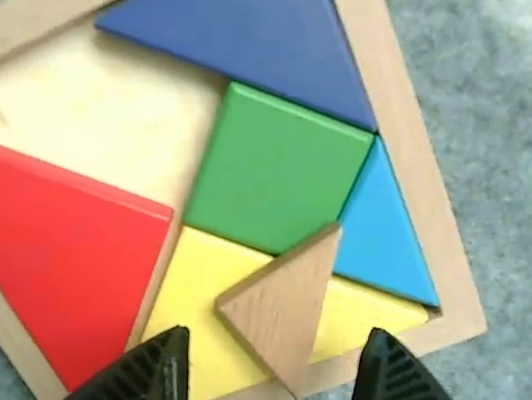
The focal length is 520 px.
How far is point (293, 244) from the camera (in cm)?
12.7
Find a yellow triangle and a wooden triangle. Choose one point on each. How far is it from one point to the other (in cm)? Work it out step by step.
Yellow triangle: pixel (190, 302), depth ≈ 13.3 cm
Wooden triangle: pixel (283, 306), depth ≈ 12.4 cm
Gap across the image ≈ 2.3 cm
Depth gap = 13.3 − 12.4 = 0.9 cm
Straight-line distance = √(gap across the image² + depth gap²) = √(2.3² + 0.9²) = 2.5 cm
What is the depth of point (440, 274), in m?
0.131
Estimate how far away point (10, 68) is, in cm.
12.0
